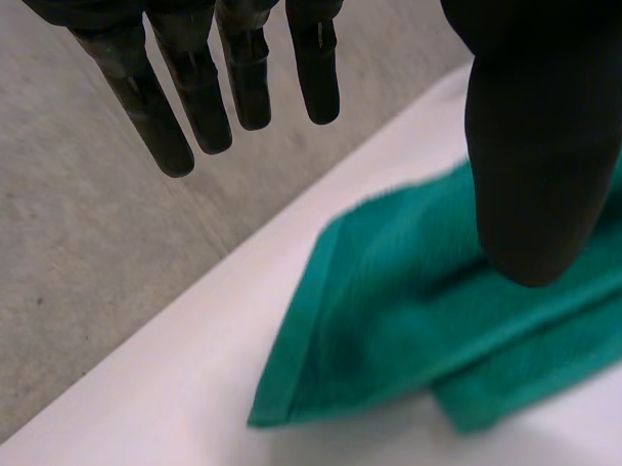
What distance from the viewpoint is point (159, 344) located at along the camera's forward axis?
42.0 centimetres

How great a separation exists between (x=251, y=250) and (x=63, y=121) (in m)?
0.272

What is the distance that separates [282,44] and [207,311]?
456 millimetres

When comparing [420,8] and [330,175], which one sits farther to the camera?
[420,8]

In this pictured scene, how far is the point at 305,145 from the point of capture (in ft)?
2.200

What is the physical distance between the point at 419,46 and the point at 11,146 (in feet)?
2.452

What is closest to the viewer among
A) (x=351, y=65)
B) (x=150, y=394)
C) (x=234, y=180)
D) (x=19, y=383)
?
(x=150, y=394)

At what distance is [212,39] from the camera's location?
583 mm

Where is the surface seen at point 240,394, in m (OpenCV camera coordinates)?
(-0.044, 0.102, 0.252)

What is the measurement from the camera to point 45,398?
458mm

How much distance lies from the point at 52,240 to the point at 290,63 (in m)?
0.434

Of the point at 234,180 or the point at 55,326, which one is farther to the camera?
the point at 234,180

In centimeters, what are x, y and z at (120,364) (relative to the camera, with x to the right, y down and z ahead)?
(-20.9, 14.4, 44.0)

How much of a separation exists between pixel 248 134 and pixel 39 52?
0.883 feet

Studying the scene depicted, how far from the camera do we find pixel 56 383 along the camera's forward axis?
1.522 feet

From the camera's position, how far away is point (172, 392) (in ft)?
1.002

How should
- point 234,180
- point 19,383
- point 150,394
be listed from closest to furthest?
point 150,394
point 19,383
point 234,180

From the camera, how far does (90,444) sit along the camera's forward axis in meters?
0.311

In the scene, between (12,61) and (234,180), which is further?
(234,180)

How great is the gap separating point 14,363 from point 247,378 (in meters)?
0.339

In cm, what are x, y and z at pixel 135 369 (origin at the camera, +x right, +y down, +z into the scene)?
(-17.3, 13.5, 39.6)

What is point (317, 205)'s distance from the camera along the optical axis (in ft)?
1.768

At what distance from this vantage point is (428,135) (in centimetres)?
52.7
